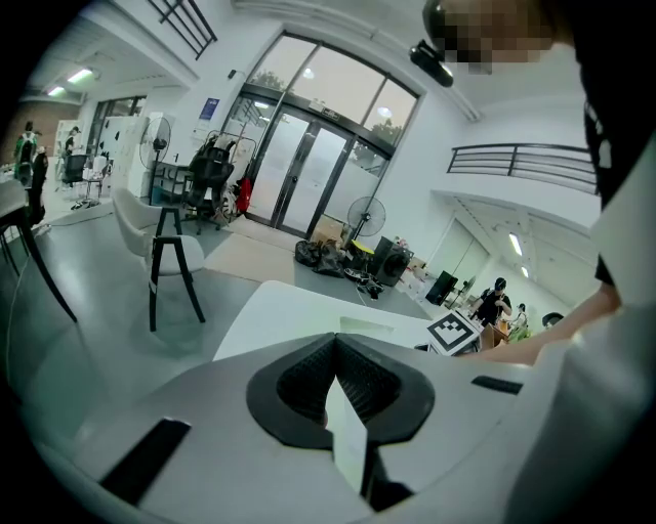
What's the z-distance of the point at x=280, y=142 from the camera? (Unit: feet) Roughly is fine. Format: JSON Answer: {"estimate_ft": 8}
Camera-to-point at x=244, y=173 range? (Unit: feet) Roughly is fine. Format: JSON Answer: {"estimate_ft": 8}
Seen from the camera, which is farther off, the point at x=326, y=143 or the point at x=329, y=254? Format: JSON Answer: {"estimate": "point at x=326, y=143"}
